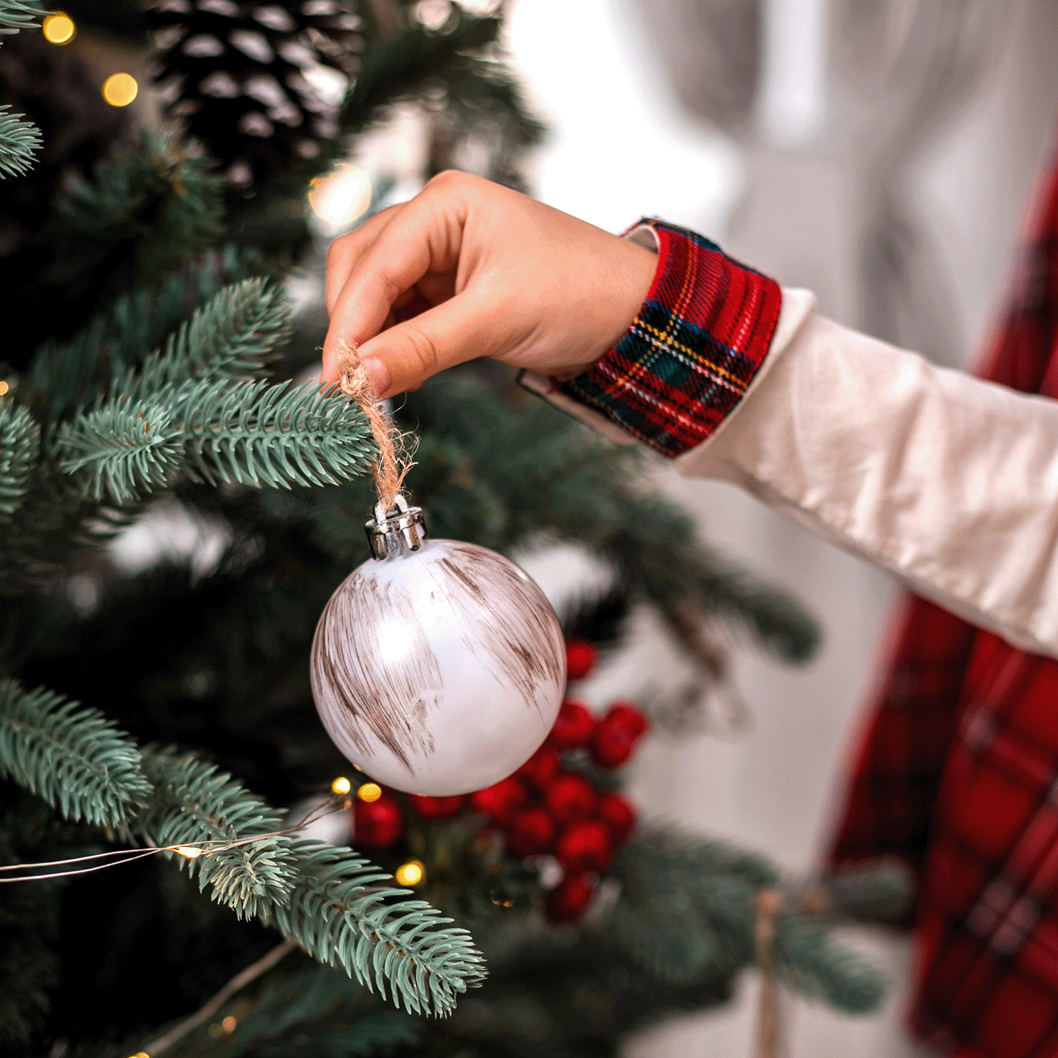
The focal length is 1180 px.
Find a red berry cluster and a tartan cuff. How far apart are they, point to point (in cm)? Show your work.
Red berry cluster: at (542, 799), depth: about 36.1 cm
Tartan cuff: at (685, 346), depth: about 30.9 cm
Offset in the image plane: about 13.6 cm
Depth offset = 36.1 - 30.9 = 5.2 cm
Distance = sqrt(offset in the image plane^2 + depth offset^2) = sqrt(13.6^2 + 5.2^2) = 14.6 cm
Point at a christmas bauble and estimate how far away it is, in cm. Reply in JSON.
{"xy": [436, 661], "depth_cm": 25.1}
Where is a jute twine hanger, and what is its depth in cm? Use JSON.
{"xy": [378, 424], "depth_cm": 25.4}
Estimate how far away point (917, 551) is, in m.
0.351
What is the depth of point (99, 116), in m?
0.346
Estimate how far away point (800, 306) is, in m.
0.325
